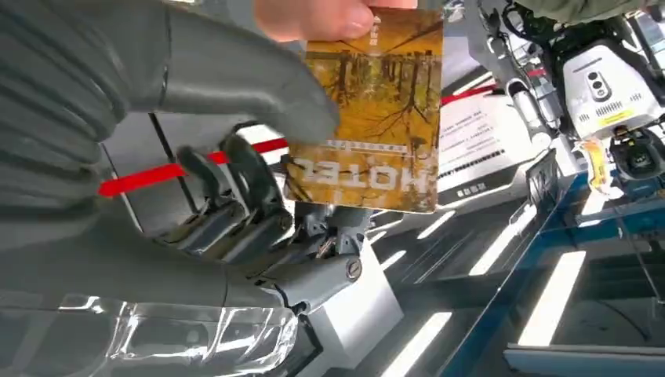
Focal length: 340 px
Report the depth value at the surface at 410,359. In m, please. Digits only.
2.94
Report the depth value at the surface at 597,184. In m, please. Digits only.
1.57
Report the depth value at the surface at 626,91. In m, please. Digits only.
1.43
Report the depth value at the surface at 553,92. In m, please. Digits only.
1.63
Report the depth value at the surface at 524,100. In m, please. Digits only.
1.73
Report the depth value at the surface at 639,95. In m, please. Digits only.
1.42
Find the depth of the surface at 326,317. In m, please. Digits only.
3.77
